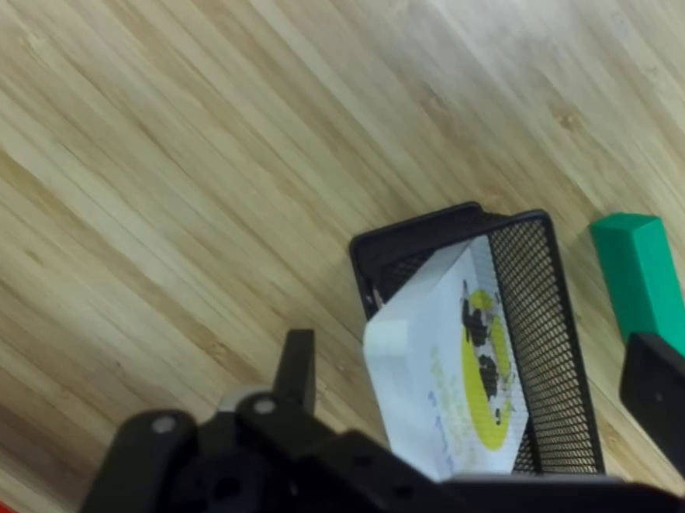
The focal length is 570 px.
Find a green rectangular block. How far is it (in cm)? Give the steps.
Pixel: (631, 235)
Endpoints: (611, 302), (678, 283)
Size in pixels = sqrt((678 - 611)**2 + (302 - 283)**2) = 70 px
Real size ~ 3.0 cm
Distance = focal length * real size / size in pixels = 570 * 3.0 / 70 = 24.4 cm
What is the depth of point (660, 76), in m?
0.245
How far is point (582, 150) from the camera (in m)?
0.245
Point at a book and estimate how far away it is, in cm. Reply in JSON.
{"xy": [437, 346], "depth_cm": 16.8}
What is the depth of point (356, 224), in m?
0.229
